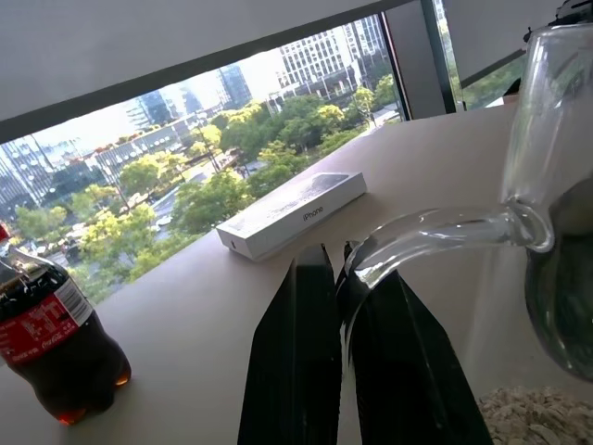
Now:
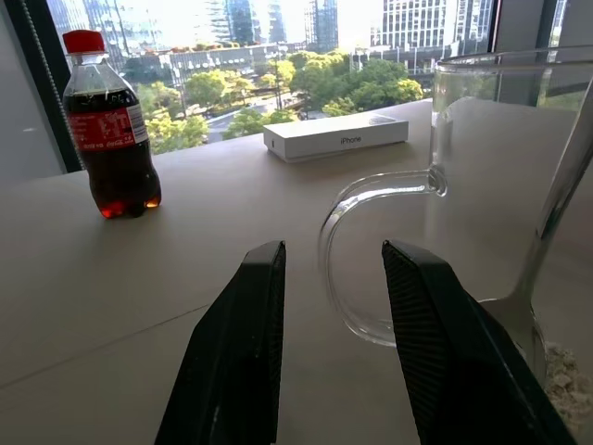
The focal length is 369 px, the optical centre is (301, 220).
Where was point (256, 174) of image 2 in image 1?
[228, 291]
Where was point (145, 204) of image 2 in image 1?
[114, 385]
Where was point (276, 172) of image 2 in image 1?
[249, 281]
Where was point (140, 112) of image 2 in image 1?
[74, 285]
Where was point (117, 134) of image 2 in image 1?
[51, 329]
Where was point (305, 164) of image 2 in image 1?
[276, 259]
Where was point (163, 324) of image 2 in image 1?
out of view
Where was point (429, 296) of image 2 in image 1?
on the gripper
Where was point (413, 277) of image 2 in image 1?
on the gripper
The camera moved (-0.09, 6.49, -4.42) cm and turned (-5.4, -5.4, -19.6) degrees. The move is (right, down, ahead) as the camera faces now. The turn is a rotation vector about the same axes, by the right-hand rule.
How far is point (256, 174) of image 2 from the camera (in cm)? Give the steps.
Same point in image 1: (228, 291)
Lens distortion: small
Corrected for the turn = (228, 291) rotated by (5.4, 5.4, 19.6) degrees = (250, 233)
Disparity in y = 233 - 174 = 59 px
Pixels from centre = 233 - 220 = 13 px
Depth = (focal length × move down - pixels from centre × move ahead) / disparity = (369 × 6.49 - 13 × (-4.42)) / 59 = (2394.81 - (-57.46)) / 59 = 2452.27 / 59 = 41.6 cm
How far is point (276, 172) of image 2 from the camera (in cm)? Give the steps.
Same point in image 1: (249, 281)
Lens distortion: small
Corrected for the turn = (249, 281) rotated by (5.4, 5.4, 19.6) degrees = (273, 231)
Disparity in y = 231 - 172 = 59 px
Pixels from centre = 231 - 220 = 11 px
Depth = (focal length × move down - pixels from centre × move ahead) / disparity = (369 × 6.49 - 11 × (-4.42)) / 59 = (2394.81 - (-48.62)) / 59 = 2443.43 / 59 = 41.4 cm
